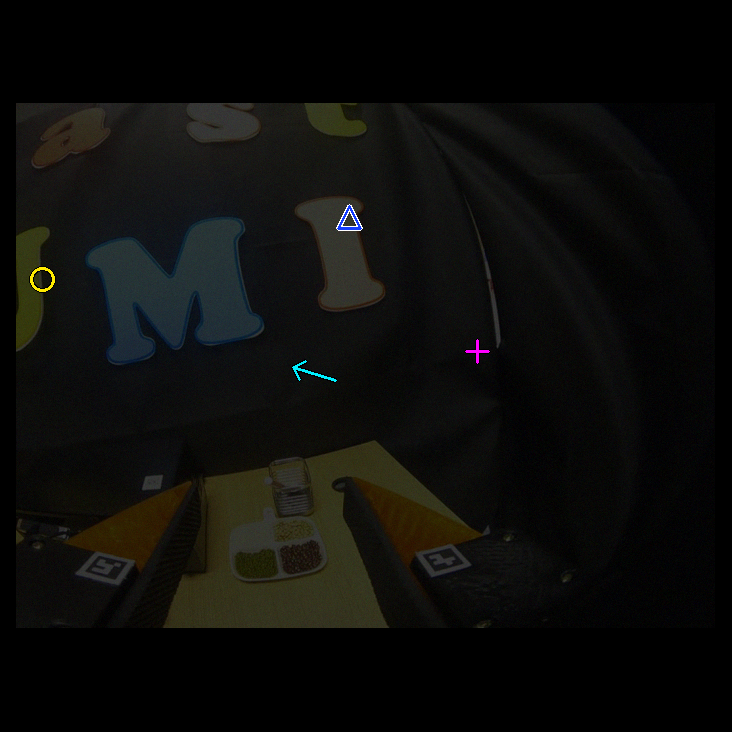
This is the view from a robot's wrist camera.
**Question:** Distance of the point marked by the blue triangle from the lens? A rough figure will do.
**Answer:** approximately 65 centimeters

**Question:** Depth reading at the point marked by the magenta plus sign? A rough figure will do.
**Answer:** approximately 79 centimeters

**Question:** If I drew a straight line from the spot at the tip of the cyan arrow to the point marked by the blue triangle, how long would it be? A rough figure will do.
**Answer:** approximately 42 centimeters

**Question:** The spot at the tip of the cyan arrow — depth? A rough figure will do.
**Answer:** approximately 65 centimeters

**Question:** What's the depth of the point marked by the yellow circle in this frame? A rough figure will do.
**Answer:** approximately 35 centimeters

